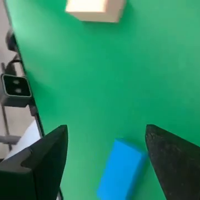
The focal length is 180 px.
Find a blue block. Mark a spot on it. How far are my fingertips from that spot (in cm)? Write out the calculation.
Where the fingertips would meet: at (105, 131), depth ≈ 10.9 cm
Blue block: at (120, 170), depth ≈ 16.3 cm
Ahead = object depth - fingertip depth = 16.3 - 10.9 = 5.4 cm
Right of the fingertips ≈ 1.8 cm
Down from the fingertips ≈ 4.5 cm
Distance = sqrt(ahead^2 + right^2 + down^2) = sqrt(5.4^2 + 1.8^2 + 4.5^2) = 7.3 cm
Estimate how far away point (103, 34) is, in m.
0.21
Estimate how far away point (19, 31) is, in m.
0.35
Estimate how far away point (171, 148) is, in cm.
7.6
